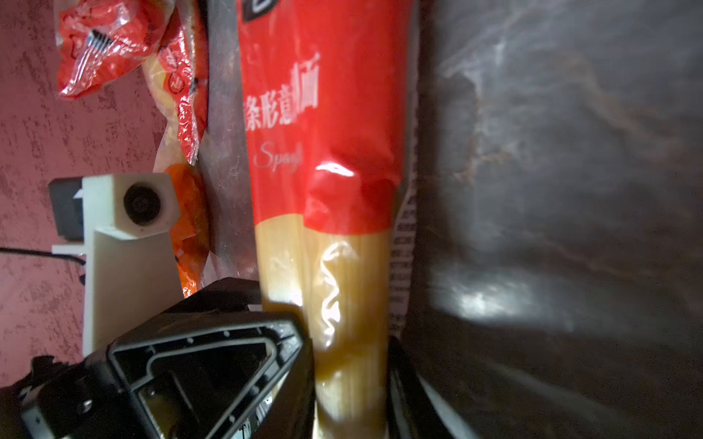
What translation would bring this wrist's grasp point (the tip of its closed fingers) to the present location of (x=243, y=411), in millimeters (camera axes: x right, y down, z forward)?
(-42, 27, 9)

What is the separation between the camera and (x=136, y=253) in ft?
0.45

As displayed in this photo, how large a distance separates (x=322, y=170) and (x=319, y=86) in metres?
0.02

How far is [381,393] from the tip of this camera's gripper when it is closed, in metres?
0.02

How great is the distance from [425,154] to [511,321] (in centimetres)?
4.9

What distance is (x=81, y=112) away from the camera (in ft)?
1.53

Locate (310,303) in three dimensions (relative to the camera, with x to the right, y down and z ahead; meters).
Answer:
(-0.012, 0.027, 0.081)

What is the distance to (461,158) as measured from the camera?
69 mm

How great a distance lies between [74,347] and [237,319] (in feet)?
2.31

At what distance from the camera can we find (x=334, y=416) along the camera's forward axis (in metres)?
0.08

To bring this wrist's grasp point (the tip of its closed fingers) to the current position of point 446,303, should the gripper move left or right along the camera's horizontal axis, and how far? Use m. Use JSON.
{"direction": "right", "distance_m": 0.033}

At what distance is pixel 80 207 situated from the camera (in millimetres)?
118

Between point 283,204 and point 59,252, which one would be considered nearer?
point 283,204

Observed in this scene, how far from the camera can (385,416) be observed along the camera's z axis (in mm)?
80

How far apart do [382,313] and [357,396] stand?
0.03 metres

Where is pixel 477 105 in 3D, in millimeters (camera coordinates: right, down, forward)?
(34, -26, 64)

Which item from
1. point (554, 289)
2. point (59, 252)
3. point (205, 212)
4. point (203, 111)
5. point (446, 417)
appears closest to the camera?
point (554, 289)

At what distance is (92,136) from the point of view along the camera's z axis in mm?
479

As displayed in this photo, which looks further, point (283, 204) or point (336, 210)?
point (283, 204)

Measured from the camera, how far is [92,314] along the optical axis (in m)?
0.12

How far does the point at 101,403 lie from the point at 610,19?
0.20 m

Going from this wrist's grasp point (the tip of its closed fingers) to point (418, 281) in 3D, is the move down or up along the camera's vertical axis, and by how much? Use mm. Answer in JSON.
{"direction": "up", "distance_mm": 28}

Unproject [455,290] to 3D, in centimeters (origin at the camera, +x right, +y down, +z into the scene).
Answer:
(3.3, 2.2, 7.6)

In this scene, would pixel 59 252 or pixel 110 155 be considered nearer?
pixel 59 252

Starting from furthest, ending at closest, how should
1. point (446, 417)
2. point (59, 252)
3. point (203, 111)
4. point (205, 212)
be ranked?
point (205, 212) → point (203, 111) → point (59, 252) → point (446, 417)

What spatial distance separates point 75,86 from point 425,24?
32.7 cm

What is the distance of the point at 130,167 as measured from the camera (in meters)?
0.52
